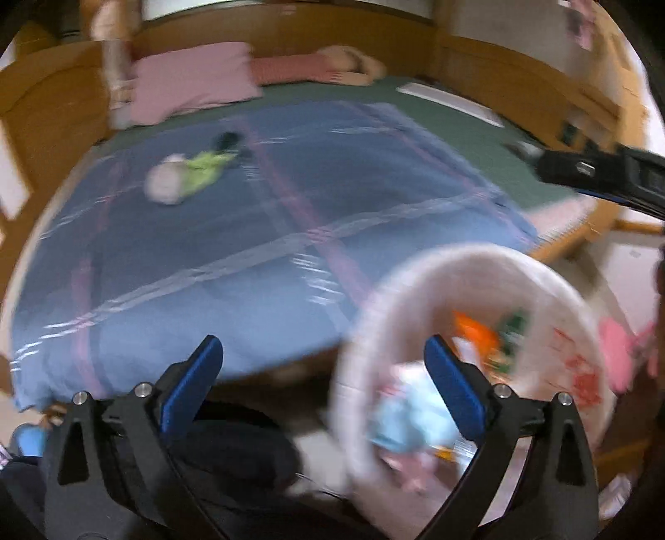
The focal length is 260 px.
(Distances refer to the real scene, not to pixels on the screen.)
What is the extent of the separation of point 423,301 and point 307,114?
0.609 m

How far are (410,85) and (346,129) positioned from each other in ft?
3.050

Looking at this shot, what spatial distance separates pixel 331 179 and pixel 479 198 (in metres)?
0.279

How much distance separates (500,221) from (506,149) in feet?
1.696

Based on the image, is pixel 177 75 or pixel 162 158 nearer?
pixel 162 158

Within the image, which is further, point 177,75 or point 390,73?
point 390,73

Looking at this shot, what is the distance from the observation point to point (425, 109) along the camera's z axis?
76.7 centimetres

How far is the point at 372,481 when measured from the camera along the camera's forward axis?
0.113 m

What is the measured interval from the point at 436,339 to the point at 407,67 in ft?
6.274

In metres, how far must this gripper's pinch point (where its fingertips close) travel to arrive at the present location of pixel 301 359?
0.117

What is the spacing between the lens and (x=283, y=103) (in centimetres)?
69.5

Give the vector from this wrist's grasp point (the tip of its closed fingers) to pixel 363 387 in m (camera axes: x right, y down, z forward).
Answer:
(0.030, 0.051, 0.035)

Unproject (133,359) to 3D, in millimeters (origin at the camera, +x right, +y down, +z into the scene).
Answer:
(-203, 100, 206)

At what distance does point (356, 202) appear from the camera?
36.1cm

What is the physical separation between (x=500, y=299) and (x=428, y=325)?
9.0 centimetres

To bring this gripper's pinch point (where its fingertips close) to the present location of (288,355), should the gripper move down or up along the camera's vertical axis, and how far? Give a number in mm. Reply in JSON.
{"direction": "down", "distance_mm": 49}

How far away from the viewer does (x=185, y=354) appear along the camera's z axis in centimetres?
21.9

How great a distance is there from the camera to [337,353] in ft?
0.818

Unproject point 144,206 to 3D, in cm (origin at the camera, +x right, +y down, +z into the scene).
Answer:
(-30.2, -10.3, 34.9)

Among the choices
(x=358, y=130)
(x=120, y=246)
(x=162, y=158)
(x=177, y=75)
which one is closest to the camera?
(x=120, y=246)

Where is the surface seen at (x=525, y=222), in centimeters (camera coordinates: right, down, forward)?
(39.3, -8.6, 37.1)

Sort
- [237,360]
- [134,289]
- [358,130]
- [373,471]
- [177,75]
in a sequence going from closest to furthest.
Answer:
1. [373,471]
2. [237,360]
3. [134,289]
4. [358,130]
5. [177,75]

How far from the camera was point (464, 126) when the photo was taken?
70.5cm

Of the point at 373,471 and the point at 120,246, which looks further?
the point at 120,246

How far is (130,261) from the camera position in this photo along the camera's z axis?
0.907 ft

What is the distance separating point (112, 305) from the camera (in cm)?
23.4

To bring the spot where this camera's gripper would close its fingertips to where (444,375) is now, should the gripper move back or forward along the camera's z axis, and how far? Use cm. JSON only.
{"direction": "back", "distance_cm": 4.1}
